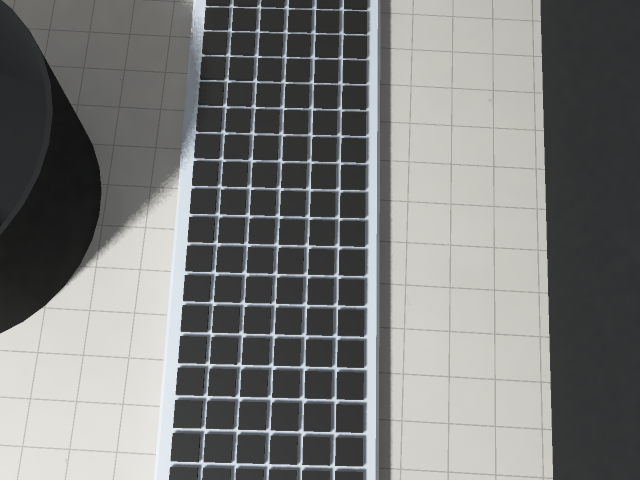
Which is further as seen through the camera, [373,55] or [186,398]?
[373,55]

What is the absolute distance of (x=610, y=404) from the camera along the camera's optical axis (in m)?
0.396

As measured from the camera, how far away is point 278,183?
523mm

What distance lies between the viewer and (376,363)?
49.0 centimetres

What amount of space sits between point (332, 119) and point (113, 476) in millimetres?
260

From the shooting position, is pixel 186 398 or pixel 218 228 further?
pixel 218 228

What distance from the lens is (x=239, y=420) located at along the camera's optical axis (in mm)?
476

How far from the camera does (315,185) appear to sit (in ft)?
1.706

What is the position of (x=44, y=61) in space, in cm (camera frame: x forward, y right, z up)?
(43.5, -14.7, 9.5)

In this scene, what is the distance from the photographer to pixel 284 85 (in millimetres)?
544

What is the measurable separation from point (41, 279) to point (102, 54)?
0.574 feet

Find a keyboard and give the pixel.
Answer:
(276, 247)

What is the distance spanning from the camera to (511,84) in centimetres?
56.1

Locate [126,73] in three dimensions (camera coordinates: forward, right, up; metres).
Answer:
(0.562, -0.134, 0.115)

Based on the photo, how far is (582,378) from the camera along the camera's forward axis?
1.444 feet

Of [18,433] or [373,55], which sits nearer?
[18,433]

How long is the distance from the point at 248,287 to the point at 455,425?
0.151 meters

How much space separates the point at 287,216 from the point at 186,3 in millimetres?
181
